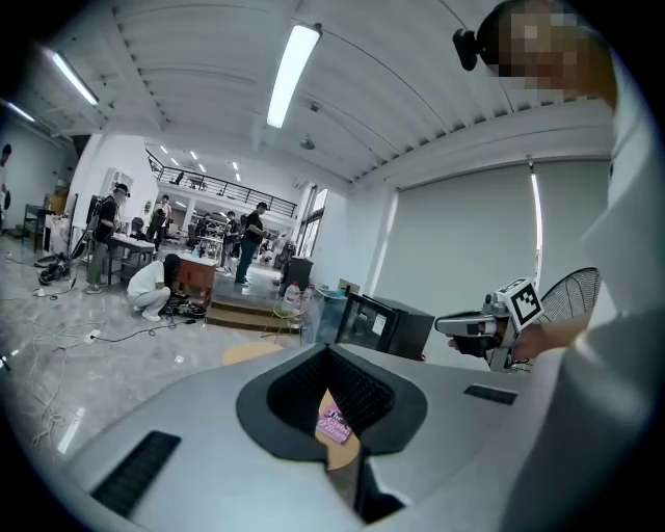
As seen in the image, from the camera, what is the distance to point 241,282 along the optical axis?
10.748ft

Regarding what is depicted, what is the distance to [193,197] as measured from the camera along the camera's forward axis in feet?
15.348

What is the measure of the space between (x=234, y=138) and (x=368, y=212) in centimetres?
262.4

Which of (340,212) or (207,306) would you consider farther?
(340,212)

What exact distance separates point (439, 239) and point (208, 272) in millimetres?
3068

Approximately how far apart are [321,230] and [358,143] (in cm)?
246.0

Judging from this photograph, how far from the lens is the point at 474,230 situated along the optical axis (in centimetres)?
118.3

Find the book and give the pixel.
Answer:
(336,424)

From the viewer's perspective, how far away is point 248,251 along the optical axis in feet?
10.189

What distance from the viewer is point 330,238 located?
348.7 centimetres

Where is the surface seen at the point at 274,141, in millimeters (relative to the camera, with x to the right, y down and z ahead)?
(-922, -2034, 2120)

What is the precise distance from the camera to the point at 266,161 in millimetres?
2305

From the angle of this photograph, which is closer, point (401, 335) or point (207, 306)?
point (401, 335)

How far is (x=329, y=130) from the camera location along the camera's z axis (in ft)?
5.642

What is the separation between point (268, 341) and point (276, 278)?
10.477 feet

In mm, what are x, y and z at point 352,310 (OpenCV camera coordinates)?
(146, 303, 1009)

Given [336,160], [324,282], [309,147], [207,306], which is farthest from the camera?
[324,282]

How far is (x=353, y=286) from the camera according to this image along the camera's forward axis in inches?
90.31
